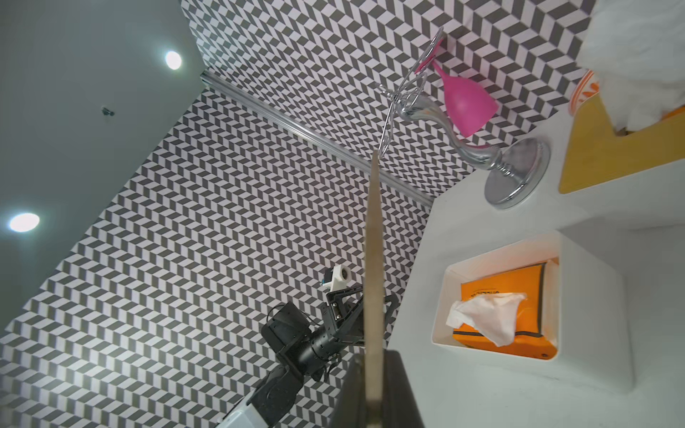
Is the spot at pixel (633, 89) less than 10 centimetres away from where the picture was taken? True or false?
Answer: false
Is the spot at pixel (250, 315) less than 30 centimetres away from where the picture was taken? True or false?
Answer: false
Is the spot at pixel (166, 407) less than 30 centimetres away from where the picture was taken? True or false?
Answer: false
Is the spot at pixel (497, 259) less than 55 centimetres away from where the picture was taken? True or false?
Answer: true
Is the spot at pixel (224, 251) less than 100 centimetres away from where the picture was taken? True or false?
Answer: true
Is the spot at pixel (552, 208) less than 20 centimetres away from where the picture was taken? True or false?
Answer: false
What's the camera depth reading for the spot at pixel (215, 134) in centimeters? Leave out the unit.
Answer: 78.1
